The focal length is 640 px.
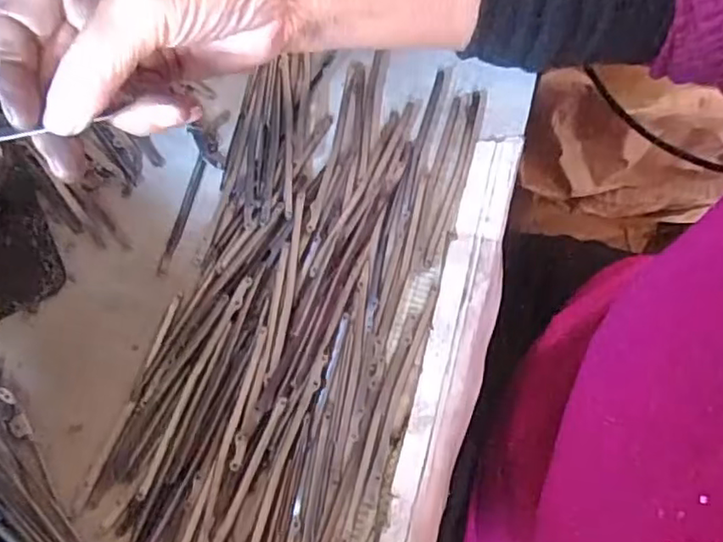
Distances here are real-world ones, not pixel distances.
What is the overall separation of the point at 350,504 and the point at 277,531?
0.030 metres

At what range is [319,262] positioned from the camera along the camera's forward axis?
0.906 feet

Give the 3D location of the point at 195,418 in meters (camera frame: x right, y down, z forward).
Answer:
(-0.066, 0.059, 0.245)

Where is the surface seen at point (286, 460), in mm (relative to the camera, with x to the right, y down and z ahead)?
(-30, 75, 246)

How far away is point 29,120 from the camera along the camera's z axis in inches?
8.79

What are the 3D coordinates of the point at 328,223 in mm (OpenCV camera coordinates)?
(-15, -21, 288)

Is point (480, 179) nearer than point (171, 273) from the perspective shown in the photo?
No

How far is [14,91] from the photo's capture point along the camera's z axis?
0.720ft

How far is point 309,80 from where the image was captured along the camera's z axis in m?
0.321

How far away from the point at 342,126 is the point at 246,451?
0.163 meters

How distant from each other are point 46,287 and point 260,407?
0.114 metres

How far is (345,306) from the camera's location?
0.893ft

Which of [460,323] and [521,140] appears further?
[521,140]

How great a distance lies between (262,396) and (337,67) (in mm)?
174

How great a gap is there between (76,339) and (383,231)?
143 mm

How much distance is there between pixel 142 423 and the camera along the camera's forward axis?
248mm

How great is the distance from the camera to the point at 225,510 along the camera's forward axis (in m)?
0.236

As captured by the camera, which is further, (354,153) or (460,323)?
(354,153)

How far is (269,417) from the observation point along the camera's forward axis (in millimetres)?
248

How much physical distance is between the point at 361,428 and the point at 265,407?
0.130 ft

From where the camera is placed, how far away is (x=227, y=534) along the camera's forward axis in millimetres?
234
